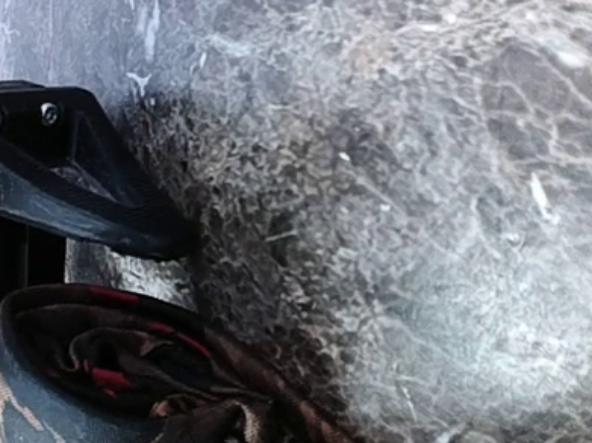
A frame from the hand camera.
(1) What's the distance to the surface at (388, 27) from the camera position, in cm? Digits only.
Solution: 7.5
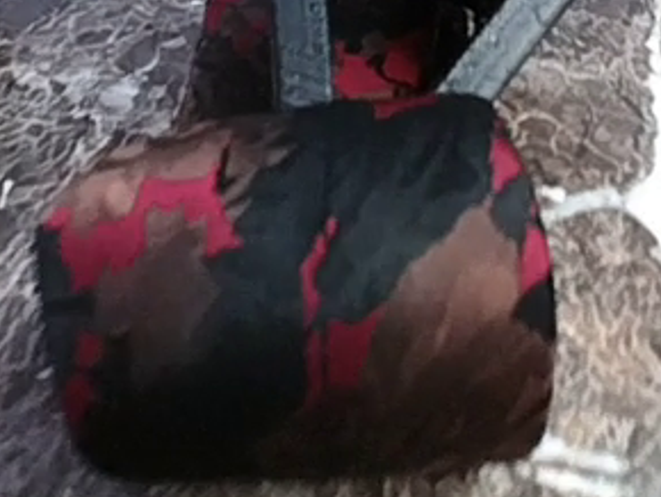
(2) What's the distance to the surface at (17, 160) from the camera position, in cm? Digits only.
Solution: 17.9
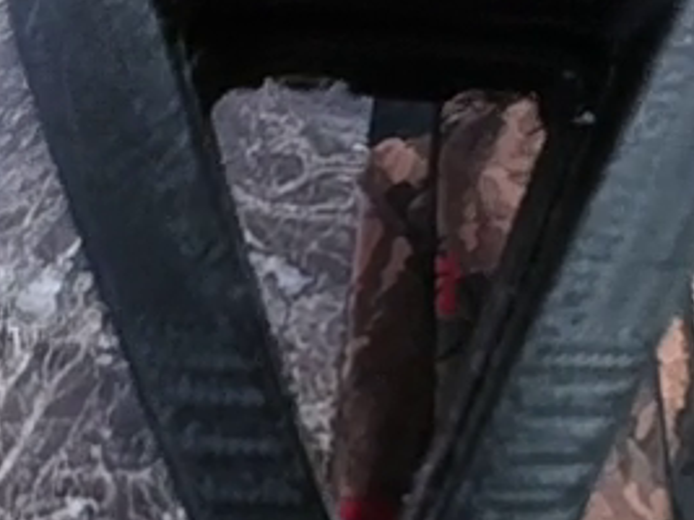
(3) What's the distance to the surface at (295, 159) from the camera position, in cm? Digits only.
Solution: 18.4
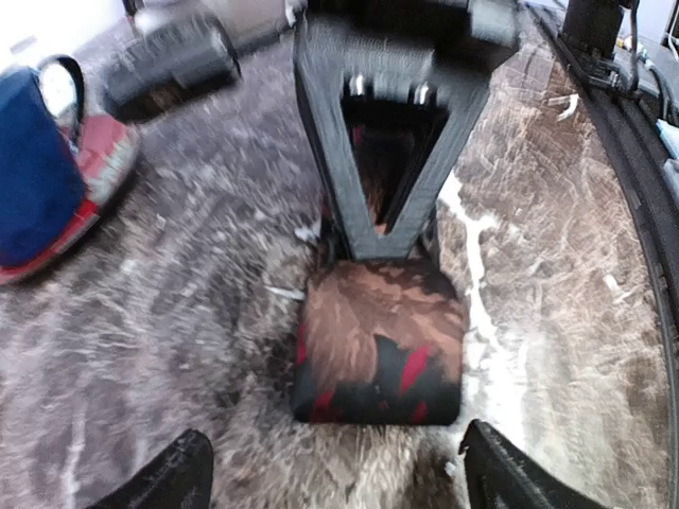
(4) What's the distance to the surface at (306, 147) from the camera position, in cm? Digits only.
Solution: 20.1
